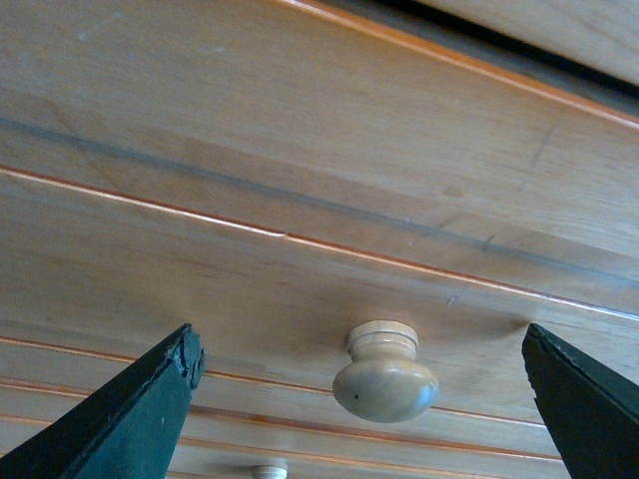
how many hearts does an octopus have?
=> Three
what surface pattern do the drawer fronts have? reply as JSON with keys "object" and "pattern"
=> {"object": "drawer fronts", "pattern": "wood grain"}
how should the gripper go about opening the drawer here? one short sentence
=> Close the fingers around the knob and pull straight out, slowly.
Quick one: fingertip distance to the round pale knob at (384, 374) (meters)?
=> 0.015 m
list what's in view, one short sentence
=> Wooden drawer fronts, two round knobs and two dark gripper fingers.
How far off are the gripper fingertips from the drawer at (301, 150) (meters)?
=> 0.054 m
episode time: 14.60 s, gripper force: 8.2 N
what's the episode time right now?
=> 14.60 s
